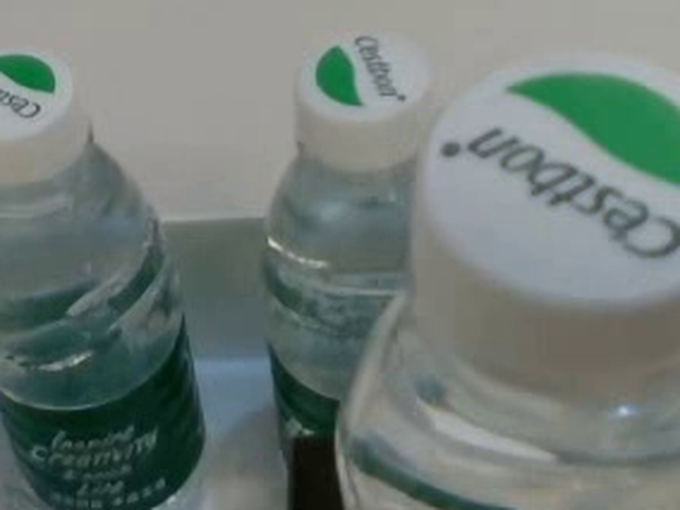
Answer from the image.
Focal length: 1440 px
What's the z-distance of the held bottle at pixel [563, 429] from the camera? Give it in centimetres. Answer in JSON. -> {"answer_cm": 14.7}
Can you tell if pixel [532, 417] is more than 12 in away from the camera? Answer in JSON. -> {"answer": false}
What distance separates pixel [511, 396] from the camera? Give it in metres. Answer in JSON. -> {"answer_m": 0.146}
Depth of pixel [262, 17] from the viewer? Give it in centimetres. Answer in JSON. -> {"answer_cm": 64.4}
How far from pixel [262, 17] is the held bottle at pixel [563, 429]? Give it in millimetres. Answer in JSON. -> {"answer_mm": 515}
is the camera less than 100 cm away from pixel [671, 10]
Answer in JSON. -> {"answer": true}
